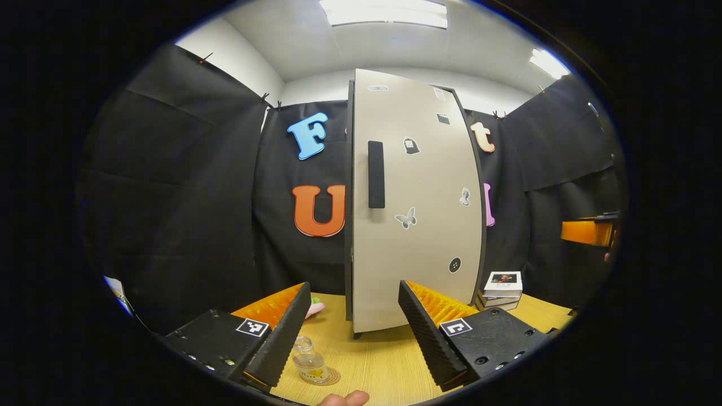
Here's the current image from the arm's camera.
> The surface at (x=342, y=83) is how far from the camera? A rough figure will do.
The camera is 1.38 m from the surface at (x=342, y=83).
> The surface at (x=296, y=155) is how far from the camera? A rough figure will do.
The camera is 0.94 m from the surface at (x=296, y=155).
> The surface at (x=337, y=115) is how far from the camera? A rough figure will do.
The camera is 0.99 m from the surface at (x=337, y=115).
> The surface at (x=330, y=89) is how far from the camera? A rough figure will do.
The camera is 1.38 m from the surface at (x=330, y=89).
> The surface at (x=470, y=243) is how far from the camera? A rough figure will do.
The camera is 0.41 m from the surface at (x=470, y=243).
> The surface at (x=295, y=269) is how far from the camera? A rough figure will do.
The camera is 0.84 m from the surface at (x=295, y=269).
